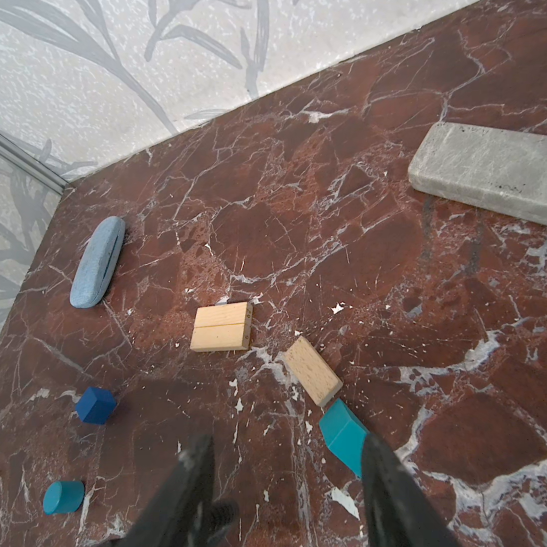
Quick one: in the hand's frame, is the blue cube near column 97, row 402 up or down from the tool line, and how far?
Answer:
Down by 10.0 in
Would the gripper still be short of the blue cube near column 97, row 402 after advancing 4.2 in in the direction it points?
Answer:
Yes
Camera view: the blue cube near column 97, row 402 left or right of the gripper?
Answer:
Left
